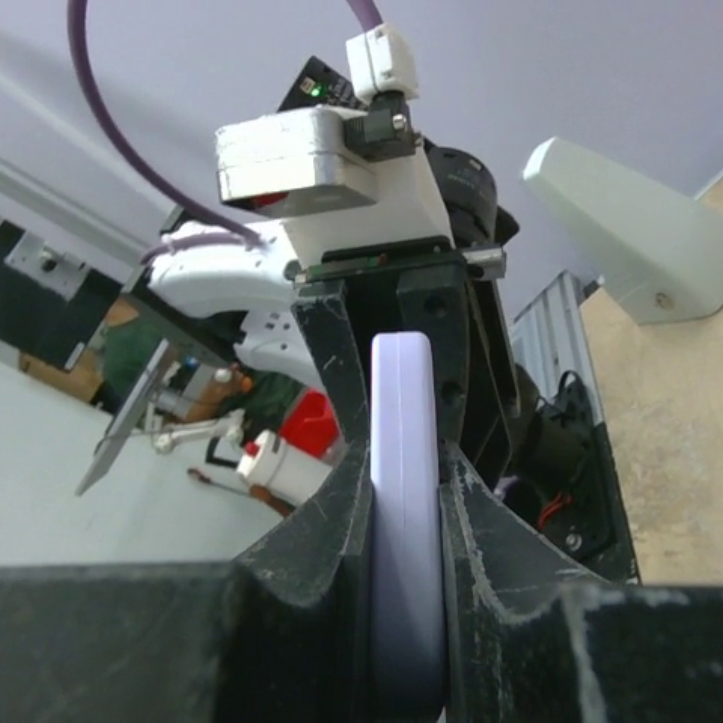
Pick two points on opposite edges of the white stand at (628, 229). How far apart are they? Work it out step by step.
True span ≈ 9.5 cm
Endpoints: (604, 279), (653, 180)
Span in the image = √((653 - 604)² + (279 - 180)²) = 110 px
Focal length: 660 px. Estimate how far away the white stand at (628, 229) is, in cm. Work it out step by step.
Depth = focal length · true span / span in the image = 660 · 9.5 / 110 = 57.0 cm
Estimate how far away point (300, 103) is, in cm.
26.9
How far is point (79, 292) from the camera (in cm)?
118.1
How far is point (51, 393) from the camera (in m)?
3.00
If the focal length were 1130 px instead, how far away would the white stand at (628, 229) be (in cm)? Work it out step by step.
Depth = focal length · true span / span in the image = 1130 · 9.5 / 110 = 97.6 cm
